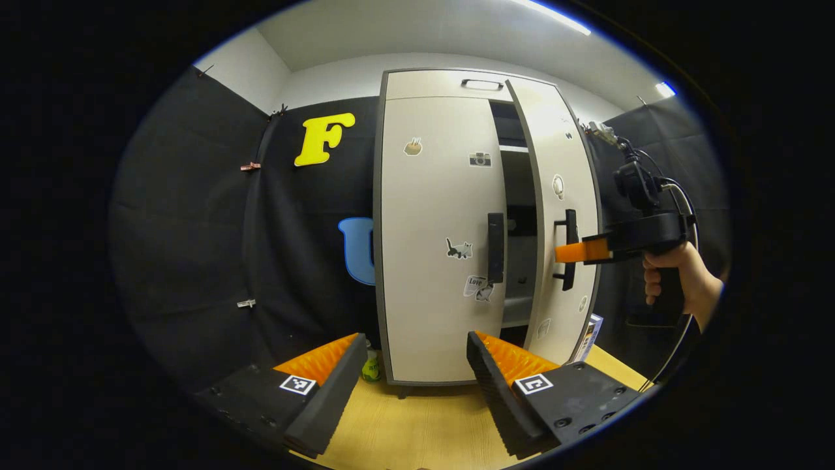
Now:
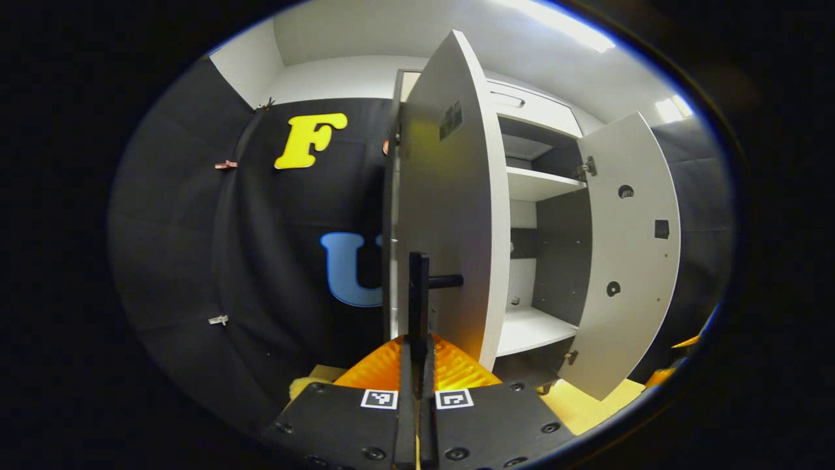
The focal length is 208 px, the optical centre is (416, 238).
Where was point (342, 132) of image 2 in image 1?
[351, 129]
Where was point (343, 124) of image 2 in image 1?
[352, 122]
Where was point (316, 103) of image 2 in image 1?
[325, 105]
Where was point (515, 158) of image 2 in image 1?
[507, 139]
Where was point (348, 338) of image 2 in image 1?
[364, 316]
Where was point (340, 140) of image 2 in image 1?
[350, 137]
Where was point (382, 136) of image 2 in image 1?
hidden
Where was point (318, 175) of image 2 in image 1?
[333, 168]
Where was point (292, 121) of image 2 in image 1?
[306, 124]
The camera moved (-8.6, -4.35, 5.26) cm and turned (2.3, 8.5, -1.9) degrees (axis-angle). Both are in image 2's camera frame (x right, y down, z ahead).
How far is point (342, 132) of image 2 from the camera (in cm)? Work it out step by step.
In image 1: (351, 129)
Lens distortion: too large to triangulate
Estimated depth ≈ 71.6 cm
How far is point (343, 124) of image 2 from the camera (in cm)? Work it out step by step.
In image 1: (352, 122)
Lens distortion: too large to triangulate
Estimated depth ≈ 71.8 cm
